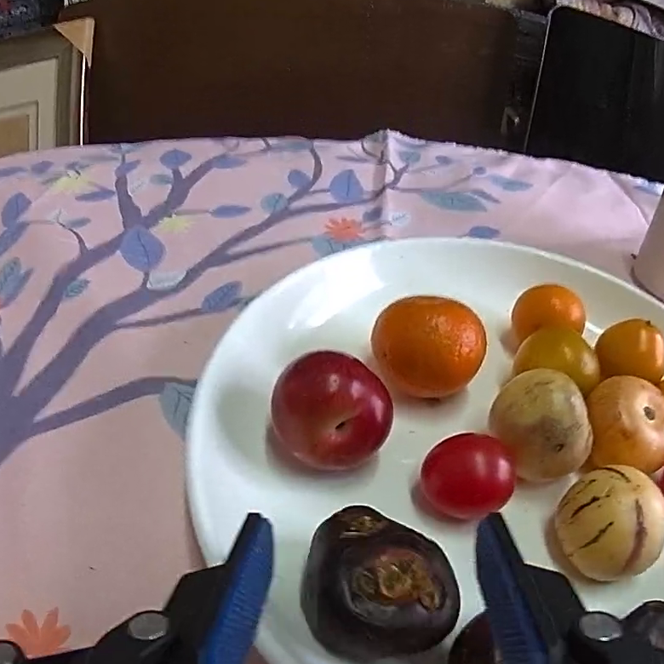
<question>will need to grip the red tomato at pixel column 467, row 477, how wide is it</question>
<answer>The red tomato at pixel column 467, row 477: about 3 centimeters.</answer>
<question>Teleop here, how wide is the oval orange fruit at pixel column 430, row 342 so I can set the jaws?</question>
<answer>Maybe 5 centimeters.</answer>
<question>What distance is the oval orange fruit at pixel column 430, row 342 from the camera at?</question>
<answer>The depth is 20 centimeters.</answer>
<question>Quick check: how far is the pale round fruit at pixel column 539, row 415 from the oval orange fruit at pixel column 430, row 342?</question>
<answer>Roughly 5 centimeters in a straight line.</answer>
